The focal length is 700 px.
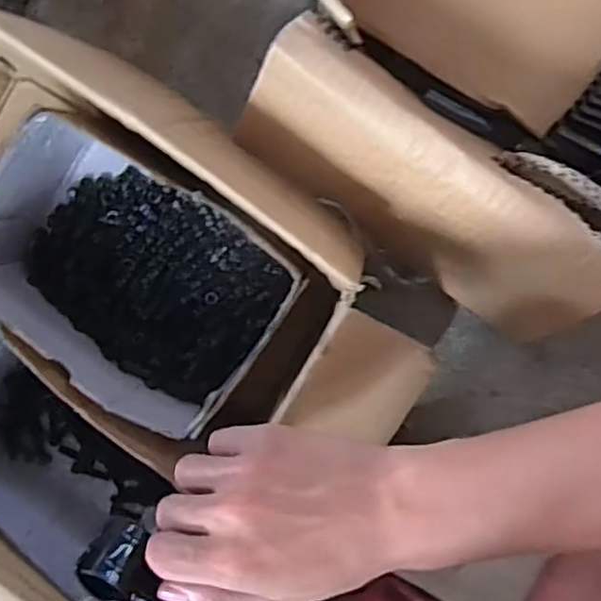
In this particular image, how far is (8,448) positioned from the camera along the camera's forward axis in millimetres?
569

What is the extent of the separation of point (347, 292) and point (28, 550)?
0.292 meters

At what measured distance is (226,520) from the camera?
0.339 m

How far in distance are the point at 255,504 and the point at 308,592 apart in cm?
5.2

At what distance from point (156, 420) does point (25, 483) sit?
13.5 cm

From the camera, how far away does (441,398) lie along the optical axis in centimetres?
57.2

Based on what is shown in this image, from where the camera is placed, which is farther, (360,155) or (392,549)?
(360,155)

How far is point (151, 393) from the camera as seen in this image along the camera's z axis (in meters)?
0.516

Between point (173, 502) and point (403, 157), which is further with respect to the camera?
point (403, 157)

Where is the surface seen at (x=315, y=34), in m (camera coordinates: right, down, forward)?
(0.008, -0.156, 0.404)

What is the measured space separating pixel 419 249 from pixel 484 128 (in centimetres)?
9.8

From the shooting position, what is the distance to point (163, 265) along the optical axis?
1.738ft

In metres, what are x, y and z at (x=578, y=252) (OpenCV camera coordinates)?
(0.162, -0.029, 0.414)

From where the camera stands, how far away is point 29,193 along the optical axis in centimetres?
50.6

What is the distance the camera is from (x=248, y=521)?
13.28 inches

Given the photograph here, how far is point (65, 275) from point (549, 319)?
0.355 metres

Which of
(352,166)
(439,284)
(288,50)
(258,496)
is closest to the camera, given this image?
(258,496)

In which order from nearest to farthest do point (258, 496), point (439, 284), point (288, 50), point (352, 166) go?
point (258, 496)
point (288, 50)
point (352, 166)
point (439, 284)

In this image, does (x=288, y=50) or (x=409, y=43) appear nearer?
(x=288, y=50)

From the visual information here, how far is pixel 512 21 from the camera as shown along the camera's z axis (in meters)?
0.472

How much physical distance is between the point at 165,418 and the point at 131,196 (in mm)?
170

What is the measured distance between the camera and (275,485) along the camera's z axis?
13.58 inches

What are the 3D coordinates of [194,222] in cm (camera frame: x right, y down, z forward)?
(-8.2, -6.0, 52.8)
